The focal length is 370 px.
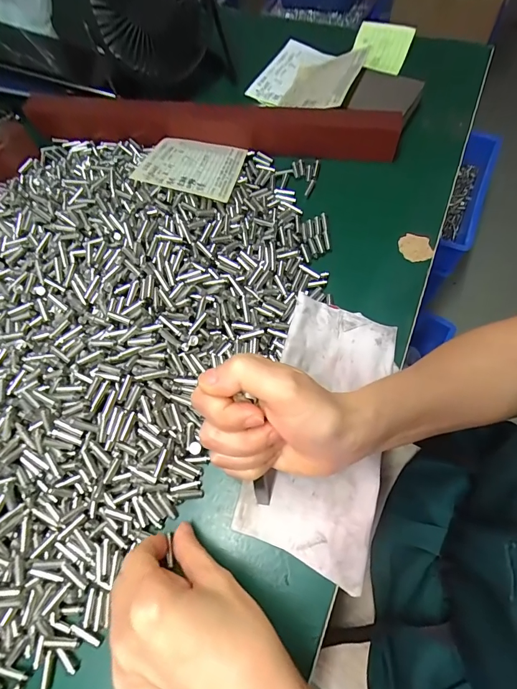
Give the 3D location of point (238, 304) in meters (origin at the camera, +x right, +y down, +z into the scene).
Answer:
(-0.016, -0.033, 0.304)

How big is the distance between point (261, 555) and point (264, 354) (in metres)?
0.144

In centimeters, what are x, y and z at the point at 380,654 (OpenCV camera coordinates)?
(10.9, 27.8, 33.6)

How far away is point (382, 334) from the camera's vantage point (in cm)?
29.9

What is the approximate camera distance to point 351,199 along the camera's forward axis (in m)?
0.441

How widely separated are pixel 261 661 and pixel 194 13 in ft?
1.855

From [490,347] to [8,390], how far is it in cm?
36.0

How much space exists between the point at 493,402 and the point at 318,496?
0.473 ft

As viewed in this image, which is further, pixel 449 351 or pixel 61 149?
pixel 61 149

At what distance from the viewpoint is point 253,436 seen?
0.673 feet

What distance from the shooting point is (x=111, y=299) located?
0.291 meters

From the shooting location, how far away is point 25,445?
264 mm

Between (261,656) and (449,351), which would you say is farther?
(449,351)

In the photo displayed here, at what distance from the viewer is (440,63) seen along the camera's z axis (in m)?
0.505

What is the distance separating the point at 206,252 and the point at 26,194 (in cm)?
18.2

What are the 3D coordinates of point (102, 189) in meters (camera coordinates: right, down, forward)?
(-0.139, -0.138, 0.333)

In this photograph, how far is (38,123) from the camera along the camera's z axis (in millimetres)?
414

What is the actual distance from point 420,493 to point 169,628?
27.8 cm

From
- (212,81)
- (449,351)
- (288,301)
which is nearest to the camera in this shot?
(449,351)

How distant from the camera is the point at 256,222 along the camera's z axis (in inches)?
13.23

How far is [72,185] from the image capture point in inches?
13.33

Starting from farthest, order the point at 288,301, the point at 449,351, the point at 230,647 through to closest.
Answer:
the point at 288,301 > the point at 449,351 > the point at 230,647

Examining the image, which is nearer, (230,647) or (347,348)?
(230,647)
